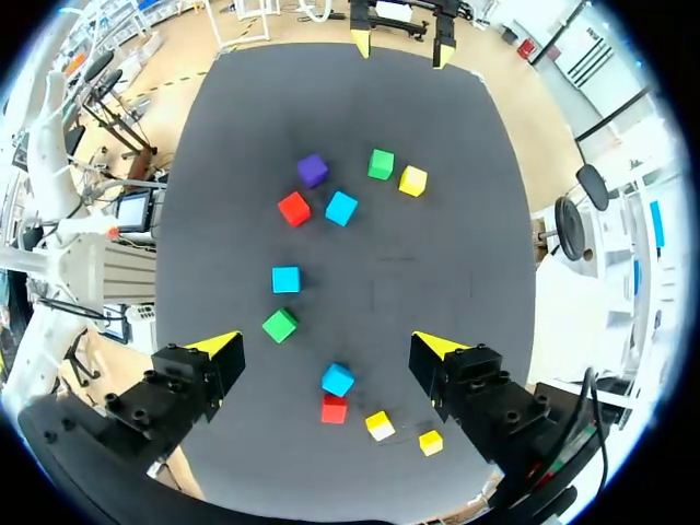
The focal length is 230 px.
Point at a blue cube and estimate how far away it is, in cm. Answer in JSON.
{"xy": [341, 207], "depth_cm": 28.4}
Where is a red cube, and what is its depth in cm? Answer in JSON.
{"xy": [292, 207], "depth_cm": 28.0}
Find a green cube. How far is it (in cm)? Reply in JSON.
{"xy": [280, 323], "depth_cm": 26.1}
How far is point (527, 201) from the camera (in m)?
0.344
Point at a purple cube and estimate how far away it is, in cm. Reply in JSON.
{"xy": [312, 168], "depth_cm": 28.8}
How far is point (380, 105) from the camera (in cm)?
34.4
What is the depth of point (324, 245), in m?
0.307
